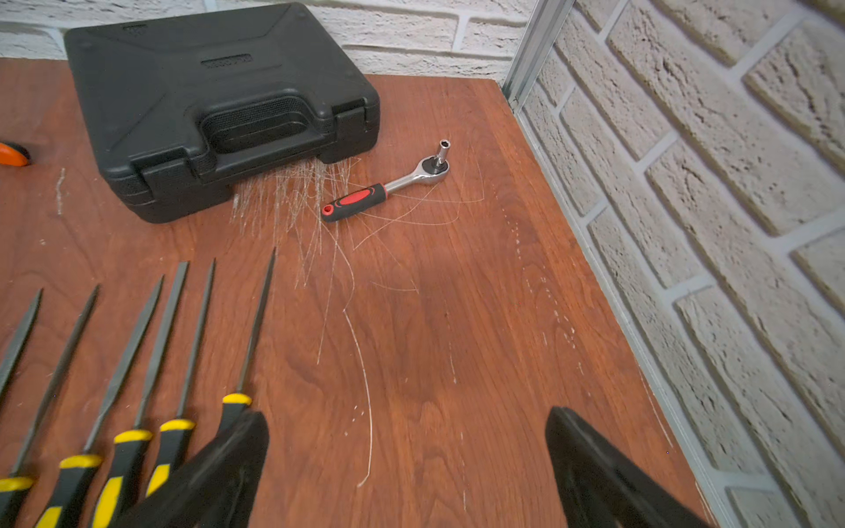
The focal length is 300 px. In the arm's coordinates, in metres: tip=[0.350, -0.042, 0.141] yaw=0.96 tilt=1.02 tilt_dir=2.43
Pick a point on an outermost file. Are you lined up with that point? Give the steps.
Outermost file: at (256, 320)
Where the gripper would land if lowered straight down: (383, 442)
Error right in the picture ~ -0.104 m
Error up in the picture ~ 0.076 m
Picture right, in the arm's axes = (cos(yaw), sin(yaw)) = (cos(0.96), sin(0.96)) = (0.574, 0.819)
Picture up, in the arm's axes = (-sin(yaw), cos(yaw)) = (-0.819, 0.574)
Move = error right * picture right + error up * picture up = -0.104 * (0.574, 0.819) + 0.076 * (-0.819, 0.574) = (-0.122, -0.042) m
Target = tip + move = (0.350, -0.042) + (-0.122, -0.042) = (0.228, -0.084) m
Length of the move = sqrt((-0.122)**2 + (-0.042)**2) = 0.129 m
Lined up (within 0.02 m)? 0.129 >= 0.02, so no
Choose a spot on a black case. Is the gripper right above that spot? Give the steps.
Black case: at (214, 104)
Where the gripper would land if lowered straight down: (383, 442)
Error right in the picture ~ -0.163 m
Error up in the picture ~ 0.230 m
Picture right, in the arm's axes = (cos(yaw), sin(yaw)) = (cos(0.96), sin(0.96)) = (0.574, 0.819)
Picture up, in the arm's axes = (-sin(yaw), cos(yaw)) = (-0.819, 0.574)
Move = error right * picture right + error up * picture up = -0.163 * (0.574, 0.819) + 0.230 * (-0.819, 0.574) = (-0.282, -0.001) m
Target = tip + move = (0.350, -0.042) + (-0.282, -0.001) = (0.068, -0.043) m
Length of the move = sqrt((-0.282)**2 + (-0.001)**2) = 0.282 m
Lined up (within 0.02 m)? 0.282 >= 0.02, so no
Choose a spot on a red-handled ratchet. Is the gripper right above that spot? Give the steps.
Red-handled ratchet: at (383, 188)
Where the gripper would land if lowered straight down: (383, 442)
Error right in the picture ~ -0.014 m
Error up in the picture ~ 0.208 m
Picture right, in the arm's axes = (cos(yaw), sin(yaw)) = (cos(0.96), sin(0.96)) = (0.574, 0.819)
Picture up, in the arm's axes = (-sin(yaw), cos(yaw)) = (-0.819, 0.574)
Move = error right * picture right + error up * picture up = -0.014 * (0.574, 0.819) + 0.208 * (-0.819, 0.574) = (-0.178, 0.108) m
Target = tip + move = (0.350, -0.042) + (-0.178, 0.108) = (0.172, 0.066) m
Length of the move = sqrt((-0.178)**2 + 0.108**2) = 0.208 m
Lined up (within 0.02 m)? 0.208 >= 0.02, so no
